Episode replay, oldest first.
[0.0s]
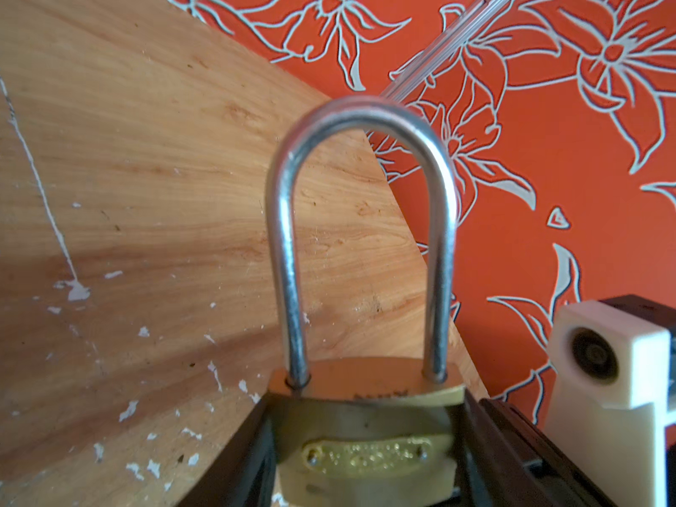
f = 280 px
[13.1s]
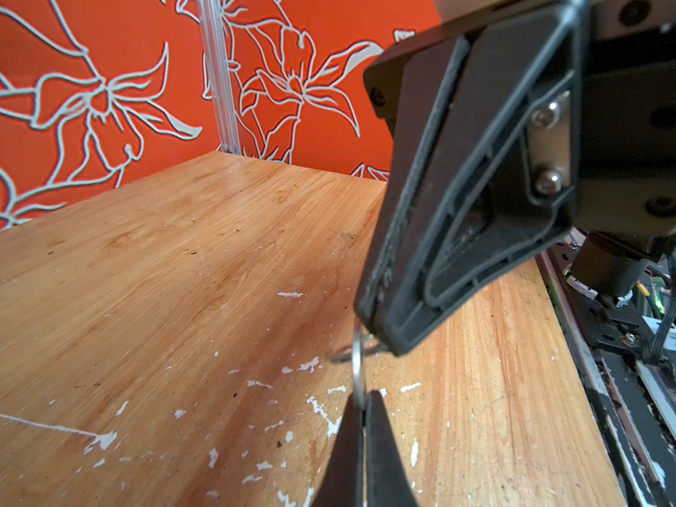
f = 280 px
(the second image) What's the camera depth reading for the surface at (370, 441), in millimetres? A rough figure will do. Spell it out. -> Seventy-four millimetres.
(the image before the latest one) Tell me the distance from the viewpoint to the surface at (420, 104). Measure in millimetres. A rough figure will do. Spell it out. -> Six hundred eighty-four millimetres.
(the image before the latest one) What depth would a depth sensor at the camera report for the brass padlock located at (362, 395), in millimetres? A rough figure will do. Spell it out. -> Seventy-five millimetres.
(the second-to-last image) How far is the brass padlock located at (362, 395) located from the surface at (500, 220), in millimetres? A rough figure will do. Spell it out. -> Six hundred twenty-two millimetres.
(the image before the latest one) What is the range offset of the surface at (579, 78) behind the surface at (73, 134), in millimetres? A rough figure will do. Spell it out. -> Two hundred forty-seven millimetres.
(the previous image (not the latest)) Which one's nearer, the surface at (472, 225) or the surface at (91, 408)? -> The surface at (91, 408).
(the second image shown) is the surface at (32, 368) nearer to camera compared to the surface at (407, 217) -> Nope.
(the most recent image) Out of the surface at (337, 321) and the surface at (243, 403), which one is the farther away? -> The surface at (337, 321).
